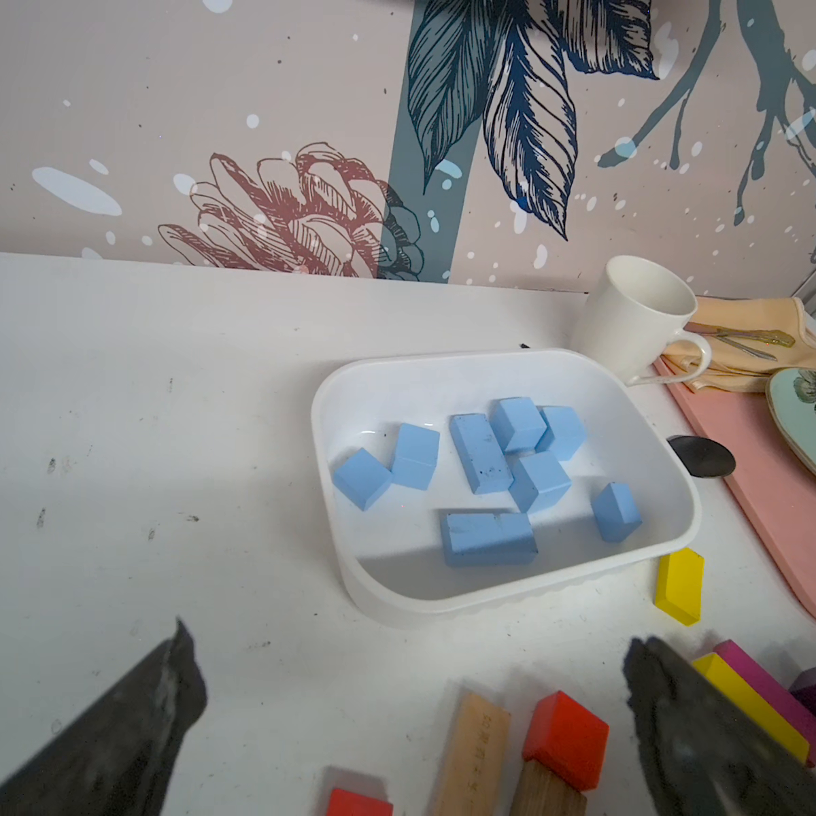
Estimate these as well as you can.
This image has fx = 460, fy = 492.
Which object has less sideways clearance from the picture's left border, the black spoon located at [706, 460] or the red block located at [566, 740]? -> the red block
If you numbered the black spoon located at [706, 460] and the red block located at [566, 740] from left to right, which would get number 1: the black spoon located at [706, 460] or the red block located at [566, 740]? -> the red block
